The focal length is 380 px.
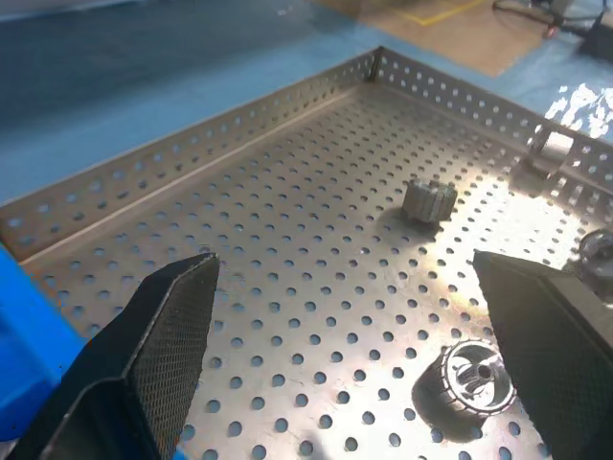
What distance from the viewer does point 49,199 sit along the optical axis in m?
0.212

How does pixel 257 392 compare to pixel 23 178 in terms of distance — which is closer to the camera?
pixel 257 392

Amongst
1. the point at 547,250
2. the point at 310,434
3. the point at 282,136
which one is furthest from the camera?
the point at 282,136

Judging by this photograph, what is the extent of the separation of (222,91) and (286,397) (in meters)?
0.300

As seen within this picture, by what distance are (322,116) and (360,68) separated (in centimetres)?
8.9

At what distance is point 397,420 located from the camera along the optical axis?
181 millimetres

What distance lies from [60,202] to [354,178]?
207 millimetres

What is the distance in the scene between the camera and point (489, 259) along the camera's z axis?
0.098 meters

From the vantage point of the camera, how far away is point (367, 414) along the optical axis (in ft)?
0.604

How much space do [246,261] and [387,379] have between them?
10.7 cm

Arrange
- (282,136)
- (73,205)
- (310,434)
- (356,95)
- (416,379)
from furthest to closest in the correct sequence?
(356,95)
(282,136)
(73,205)
(416,379)
(310,434)

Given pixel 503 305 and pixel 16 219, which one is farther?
pixel 16 219

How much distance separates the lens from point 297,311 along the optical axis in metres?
0.216

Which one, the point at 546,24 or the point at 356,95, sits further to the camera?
the point at 546,24

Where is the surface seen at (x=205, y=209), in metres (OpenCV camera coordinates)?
(-0.071, -0.016, 0.262)

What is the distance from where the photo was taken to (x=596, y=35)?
0.630 m

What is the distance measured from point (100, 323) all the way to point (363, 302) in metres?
0.146

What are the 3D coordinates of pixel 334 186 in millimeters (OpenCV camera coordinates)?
(22, -36, 298)

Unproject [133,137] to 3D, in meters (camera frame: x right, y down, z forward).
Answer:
(-0.140, -0.077, 0.302)

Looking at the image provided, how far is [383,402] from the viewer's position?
186 millimetres

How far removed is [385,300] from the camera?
22.9 cm

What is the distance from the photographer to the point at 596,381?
0.204ft

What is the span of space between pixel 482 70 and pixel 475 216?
32.2 cm
